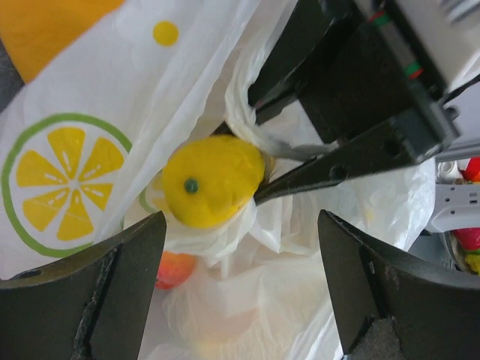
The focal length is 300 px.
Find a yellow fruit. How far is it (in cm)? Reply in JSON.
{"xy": [212, 176], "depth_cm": 14.5}
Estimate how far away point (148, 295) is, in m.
0.12
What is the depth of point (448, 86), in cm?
11.5
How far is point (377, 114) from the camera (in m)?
0.14
